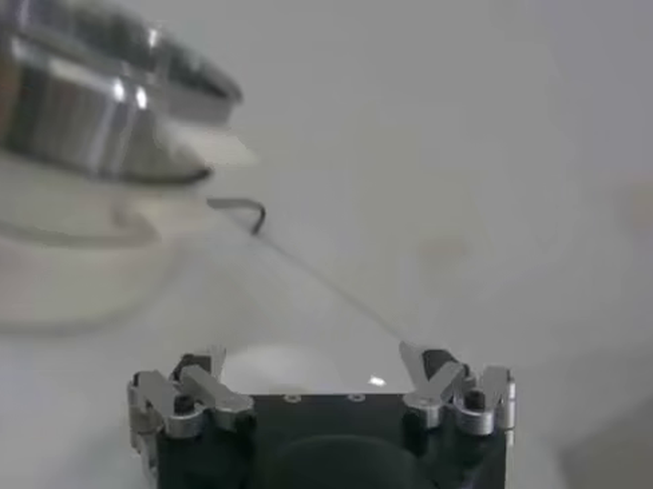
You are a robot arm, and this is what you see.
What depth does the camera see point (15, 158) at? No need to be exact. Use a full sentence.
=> Point (15, 158) has a depth from the camera of 0.25 meters.
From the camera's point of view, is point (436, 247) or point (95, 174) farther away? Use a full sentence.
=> Between point (436, 247) and point (95, 174), the one that lies farther from the camera is point (436, 247).
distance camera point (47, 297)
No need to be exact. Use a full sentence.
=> In camera coordinates, point (47, 297) has a depth of 0.33 meters.
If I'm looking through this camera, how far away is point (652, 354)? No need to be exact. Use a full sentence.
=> In camera coordinates, point (652, 354) has a depth of 0.56 meters.
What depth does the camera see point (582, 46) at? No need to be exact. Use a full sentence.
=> The camera depth at point (582, 46) is 0.53 meters.
